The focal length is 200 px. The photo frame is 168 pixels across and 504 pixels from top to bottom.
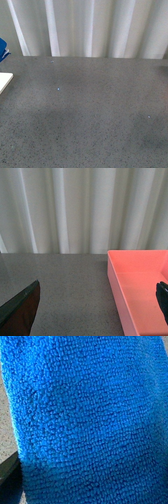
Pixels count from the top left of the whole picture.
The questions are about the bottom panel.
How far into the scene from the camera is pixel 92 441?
8.3 cm

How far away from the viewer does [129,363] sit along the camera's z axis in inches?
3.66

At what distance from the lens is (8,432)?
264mm

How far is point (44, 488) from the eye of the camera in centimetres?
8.0

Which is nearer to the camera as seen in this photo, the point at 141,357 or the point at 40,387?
the point at 40,387

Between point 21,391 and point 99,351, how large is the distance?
0.129 feet

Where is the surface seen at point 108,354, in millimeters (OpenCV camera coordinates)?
(11, -30, 89)

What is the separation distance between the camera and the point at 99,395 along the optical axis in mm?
85

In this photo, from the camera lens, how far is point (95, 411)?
8.4 cm

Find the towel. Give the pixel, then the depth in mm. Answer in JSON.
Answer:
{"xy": [89, 402], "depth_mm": 83}

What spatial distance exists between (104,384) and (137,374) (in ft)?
0.063

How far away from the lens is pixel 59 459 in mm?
79

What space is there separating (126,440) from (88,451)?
0.018 m

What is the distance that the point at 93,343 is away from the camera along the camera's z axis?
0.283ft

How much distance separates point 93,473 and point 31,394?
42mm

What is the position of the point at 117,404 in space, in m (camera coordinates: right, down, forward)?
(0.015, -0.007, 0.087)
